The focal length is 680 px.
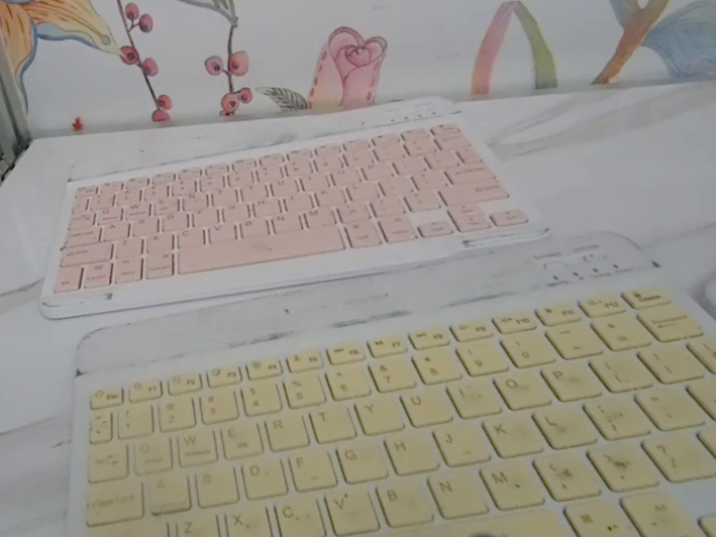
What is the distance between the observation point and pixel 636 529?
0.800 ft

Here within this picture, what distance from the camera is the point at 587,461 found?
26.0cm

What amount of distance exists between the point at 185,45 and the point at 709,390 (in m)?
0.362

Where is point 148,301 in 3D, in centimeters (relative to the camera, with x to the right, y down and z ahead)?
(-10.0, 1.6, 32.0)

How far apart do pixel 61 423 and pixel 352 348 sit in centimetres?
12.3

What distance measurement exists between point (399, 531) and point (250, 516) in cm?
4.6

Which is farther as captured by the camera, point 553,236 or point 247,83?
point 247,83

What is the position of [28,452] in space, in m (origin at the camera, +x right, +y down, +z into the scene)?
(-0.129, 0.071, 0.253)

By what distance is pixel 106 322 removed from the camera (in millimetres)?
311

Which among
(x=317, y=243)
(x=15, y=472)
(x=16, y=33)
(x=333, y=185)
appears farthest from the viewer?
(x=16, y=33)

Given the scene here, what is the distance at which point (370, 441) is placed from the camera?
0.263 metres

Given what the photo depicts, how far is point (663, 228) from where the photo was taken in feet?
1.173

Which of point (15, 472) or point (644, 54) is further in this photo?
point (644, 54)

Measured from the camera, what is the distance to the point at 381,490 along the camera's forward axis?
0.811 ft

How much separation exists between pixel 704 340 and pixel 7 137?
1.541 feet

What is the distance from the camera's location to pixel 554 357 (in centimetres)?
29.4

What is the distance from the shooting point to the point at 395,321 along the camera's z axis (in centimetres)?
30.8

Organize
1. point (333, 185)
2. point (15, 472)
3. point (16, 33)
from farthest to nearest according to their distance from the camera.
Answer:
point (16, 33) > point (333, 185) > point (15, 472)

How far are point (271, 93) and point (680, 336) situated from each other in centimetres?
30.4

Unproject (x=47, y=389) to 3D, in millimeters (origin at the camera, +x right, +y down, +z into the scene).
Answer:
(-133, 51, 278)

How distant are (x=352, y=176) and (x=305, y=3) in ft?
0.489

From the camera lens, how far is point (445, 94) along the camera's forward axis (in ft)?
1.682
